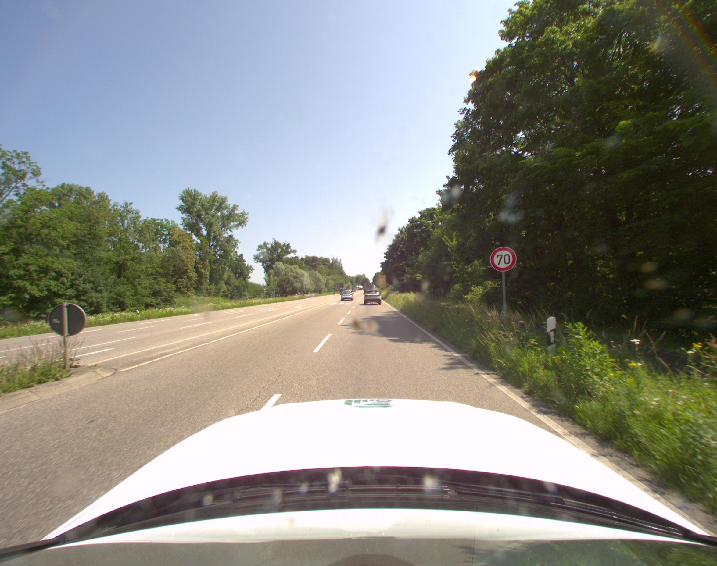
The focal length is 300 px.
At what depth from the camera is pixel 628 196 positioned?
693 centimetres

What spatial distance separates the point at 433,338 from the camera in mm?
9139

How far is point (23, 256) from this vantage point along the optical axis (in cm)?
2534

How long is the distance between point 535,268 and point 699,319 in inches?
393

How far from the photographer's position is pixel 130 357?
7.54 meters

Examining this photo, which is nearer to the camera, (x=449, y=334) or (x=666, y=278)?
(x=449, y=334)

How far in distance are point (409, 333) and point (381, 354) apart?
11.2 ft

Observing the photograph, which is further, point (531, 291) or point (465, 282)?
point (465, 282)

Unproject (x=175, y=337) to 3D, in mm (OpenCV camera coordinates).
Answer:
(-7139, 2110, 11719)

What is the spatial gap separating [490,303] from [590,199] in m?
15.9

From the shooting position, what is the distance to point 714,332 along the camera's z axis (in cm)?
741

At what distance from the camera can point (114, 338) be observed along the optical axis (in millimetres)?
13506

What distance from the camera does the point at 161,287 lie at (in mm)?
45432

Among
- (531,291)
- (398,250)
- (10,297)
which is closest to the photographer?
(531,291)

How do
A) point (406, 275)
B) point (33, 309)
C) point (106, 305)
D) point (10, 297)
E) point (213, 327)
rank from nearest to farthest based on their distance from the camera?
point (213, 327) < point (10, 297) < point (33, 309) < point (106, 305) < point (406, 275)

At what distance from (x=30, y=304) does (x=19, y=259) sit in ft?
18.0

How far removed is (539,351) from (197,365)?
6.69 meters

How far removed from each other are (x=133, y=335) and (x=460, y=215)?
15.9 m

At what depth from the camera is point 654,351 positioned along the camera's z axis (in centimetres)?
755

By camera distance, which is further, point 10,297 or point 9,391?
point 10,297

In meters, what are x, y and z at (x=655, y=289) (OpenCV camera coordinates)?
(10.24, 0.23, 9.96)

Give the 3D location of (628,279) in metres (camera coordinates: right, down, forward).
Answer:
(12.20, -0.15, 13.10)

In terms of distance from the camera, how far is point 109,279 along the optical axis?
3480cm
